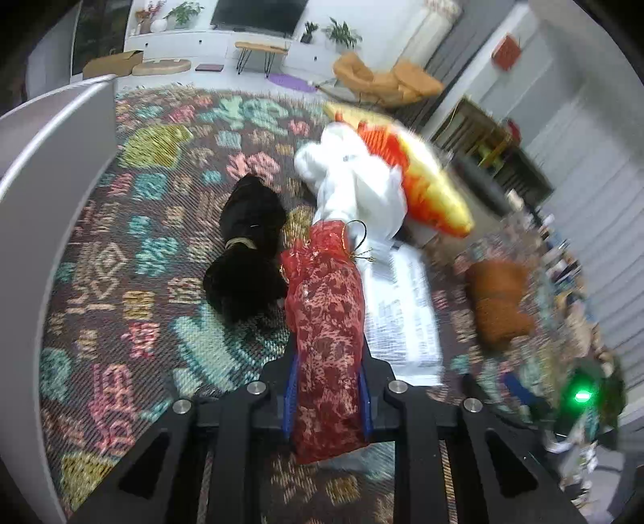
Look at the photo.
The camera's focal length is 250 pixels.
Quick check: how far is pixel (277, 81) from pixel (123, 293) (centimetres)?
243.0

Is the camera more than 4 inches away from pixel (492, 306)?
Yes

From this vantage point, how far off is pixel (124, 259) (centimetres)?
14.9

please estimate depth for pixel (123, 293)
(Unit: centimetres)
13.9

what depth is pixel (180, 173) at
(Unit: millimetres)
210

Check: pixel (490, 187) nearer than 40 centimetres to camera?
Yes

